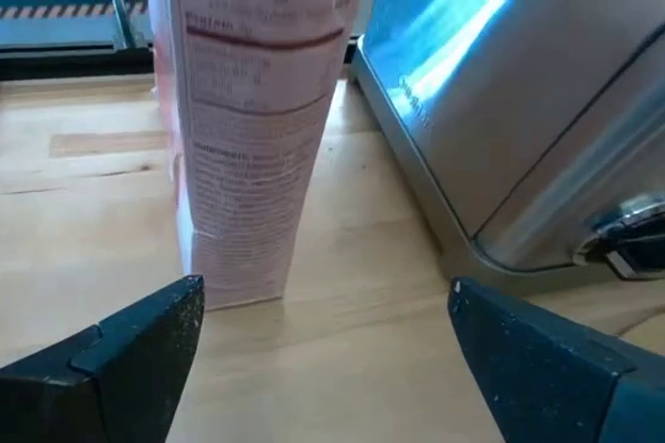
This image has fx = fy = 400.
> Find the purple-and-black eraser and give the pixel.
This photo doesn't show any purple-and-black eraser.
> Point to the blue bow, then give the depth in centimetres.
I'd need a view that shows the blue bow, and this one doesn't.
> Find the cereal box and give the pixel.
250,147
